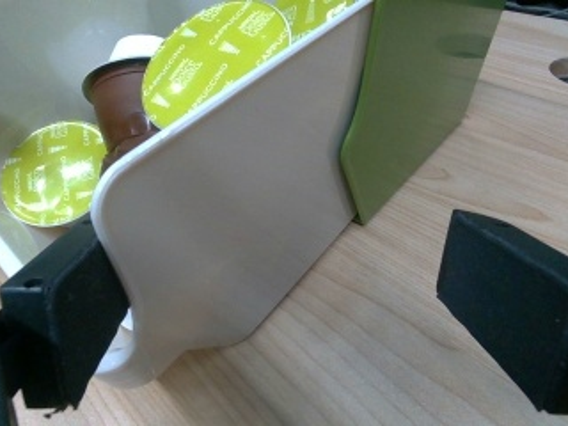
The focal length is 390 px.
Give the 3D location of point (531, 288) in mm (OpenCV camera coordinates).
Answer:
(42, 13, 70)

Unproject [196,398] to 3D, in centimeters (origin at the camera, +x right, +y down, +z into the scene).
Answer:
(-3.4, 7.2, 14.7)

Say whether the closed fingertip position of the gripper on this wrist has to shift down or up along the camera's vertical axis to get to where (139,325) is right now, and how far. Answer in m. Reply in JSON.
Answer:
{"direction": "down", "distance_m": 0.021}

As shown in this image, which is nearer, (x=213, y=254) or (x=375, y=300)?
(x=213, y=254)

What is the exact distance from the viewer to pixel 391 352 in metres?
0.160

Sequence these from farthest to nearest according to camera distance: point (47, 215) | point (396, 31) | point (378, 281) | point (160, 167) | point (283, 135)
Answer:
point (378, 281)
point (47, 215)
point (396, 31)
point (283, 135)
point (160, 167)

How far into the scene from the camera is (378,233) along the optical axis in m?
0.202

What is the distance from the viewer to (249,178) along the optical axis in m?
0.097

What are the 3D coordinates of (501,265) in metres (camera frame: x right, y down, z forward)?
(0.040, 0.010, 0.075)

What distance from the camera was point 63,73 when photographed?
0.174 metres

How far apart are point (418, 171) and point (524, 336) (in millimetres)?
171

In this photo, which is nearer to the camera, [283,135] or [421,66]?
[283,135]

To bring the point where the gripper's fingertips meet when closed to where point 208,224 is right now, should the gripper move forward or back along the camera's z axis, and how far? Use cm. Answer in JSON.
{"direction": "back", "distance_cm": 2.0}

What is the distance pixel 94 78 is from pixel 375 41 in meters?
0.112

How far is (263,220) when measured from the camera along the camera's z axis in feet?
0.379

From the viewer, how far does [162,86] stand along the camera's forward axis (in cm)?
11.8

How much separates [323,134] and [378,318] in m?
0.091

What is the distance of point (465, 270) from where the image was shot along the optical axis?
0.085m

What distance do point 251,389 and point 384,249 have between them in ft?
0.301

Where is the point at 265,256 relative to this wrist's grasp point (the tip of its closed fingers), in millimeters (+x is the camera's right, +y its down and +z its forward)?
(-5, 8, 20)

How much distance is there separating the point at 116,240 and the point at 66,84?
143 millimetres

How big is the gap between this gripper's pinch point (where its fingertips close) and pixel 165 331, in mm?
41

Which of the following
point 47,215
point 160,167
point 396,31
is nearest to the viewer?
point 160,167

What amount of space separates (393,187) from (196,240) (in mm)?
142

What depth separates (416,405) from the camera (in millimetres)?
146

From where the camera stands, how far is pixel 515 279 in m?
0.073

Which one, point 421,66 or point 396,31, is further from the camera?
point 421,66
